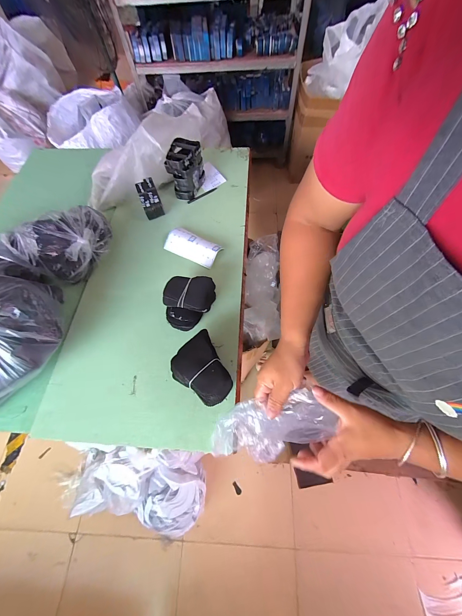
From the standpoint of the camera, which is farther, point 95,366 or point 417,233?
point 95,366

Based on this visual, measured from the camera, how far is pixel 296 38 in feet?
4.173

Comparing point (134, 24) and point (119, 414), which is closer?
point (119, 414)

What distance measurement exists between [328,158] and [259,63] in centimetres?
172.3

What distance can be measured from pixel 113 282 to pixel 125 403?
0.402 meters

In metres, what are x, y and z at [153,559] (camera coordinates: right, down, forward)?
(-0.340, 1.103, 1.063)

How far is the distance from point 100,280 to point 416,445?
0.885m

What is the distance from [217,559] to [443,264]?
1465 mm

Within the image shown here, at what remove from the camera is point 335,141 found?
247mm

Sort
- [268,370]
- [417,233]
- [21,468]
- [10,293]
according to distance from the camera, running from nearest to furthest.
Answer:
[417,233] → [268,370] → [10,293] → [21,468]

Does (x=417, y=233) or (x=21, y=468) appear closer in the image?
(x=417, y=233)

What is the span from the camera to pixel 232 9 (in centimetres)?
133.5

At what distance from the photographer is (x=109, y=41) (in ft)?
4.362

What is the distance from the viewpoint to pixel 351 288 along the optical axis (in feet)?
0.800

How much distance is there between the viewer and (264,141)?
5.937 feet

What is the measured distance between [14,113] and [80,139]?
0.850m

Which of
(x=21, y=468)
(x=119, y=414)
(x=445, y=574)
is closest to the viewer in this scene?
(x=119, y=414)

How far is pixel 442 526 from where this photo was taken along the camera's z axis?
1.016 metres

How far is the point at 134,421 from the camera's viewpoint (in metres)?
0.608

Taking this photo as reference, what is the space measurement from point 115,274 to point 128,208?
29.2cm

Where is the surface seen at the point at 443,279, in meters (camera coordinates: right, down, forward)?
(0.145, -0.020, 0.159)

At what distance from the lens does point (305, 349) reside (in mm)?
366

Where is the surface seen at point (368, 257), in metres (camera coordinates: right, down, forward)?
(0.126, -0.046, 0.213)
